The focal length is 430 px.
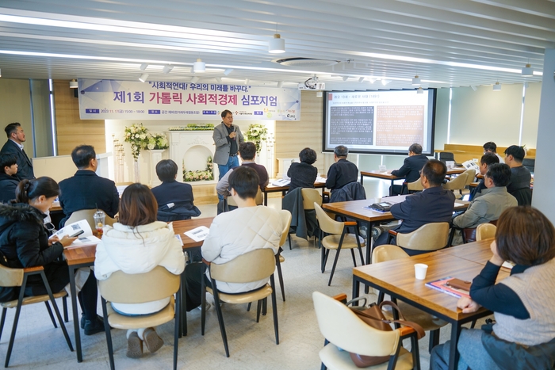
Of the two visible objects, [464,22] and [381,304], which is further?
[464,22]

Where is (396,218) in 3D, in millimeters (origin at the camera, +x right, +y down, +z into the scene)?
(1100, 309, 3988)

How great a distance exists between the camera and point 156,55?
5.59 m

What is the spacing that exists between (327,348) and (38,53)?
5.06 metres

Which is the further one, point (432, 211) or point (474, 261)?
point (432, 211)

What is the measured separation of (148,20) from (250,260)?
2.36m

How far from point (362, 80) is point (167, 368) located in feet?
23.4

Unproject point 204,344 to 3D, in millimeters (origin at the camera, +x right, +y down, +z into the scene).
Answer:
(-531, 1166, 3143)

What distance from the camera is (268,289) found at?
3037mm

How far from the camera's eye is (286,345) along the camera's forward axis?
3.14m

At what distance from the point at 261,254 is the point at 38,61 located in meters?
4.95

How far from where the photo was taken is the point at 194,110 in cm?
898

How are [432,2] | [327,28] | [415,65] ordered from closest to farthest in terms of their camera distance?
[432,2] < [327,28] < [415,65]

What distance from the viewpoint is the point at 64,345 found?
313cm

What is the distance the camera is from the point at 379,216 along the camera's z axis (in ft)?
13.4

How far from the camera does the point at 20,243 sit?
273cm

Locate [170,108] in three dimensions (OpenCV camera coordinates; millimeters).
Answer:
(-2180, -1561, 8719)

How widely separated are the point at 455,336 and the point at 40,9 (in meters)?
3.68

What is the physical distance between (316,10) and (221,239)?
2.07 m

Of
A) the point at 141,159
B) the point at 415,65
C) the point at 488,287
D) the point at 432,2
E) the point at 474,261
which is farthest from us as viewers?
the point at 141,159

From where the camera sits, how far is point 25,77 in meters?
7.84

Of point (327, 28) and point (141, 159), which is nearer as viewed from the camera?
point (327, 28)

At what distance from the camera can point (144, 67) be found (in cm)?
648
